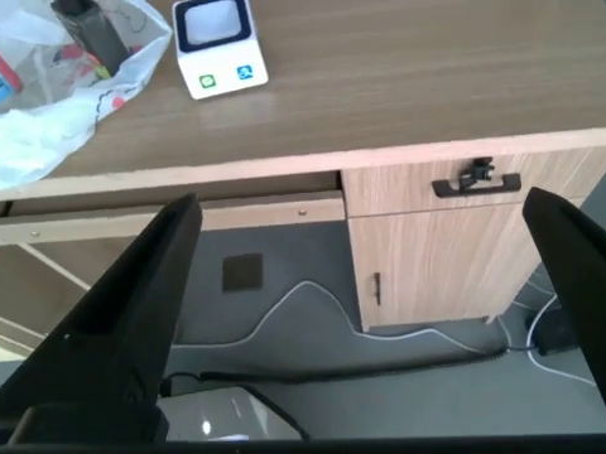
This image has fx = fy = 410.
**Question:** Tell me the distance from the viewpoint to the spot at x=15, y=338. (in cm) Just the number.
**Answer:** 101.8

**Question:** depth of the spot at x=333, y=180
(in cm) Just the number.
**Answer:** 53.2

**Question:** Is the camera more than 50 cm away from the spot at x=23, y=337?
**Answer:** yes

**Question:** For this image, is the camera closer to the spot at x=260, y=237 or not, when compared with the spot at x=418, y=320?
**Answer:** no

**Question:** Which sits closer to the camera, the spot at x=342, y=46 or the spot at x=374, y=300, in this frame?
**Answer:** spot at x=342, y=46

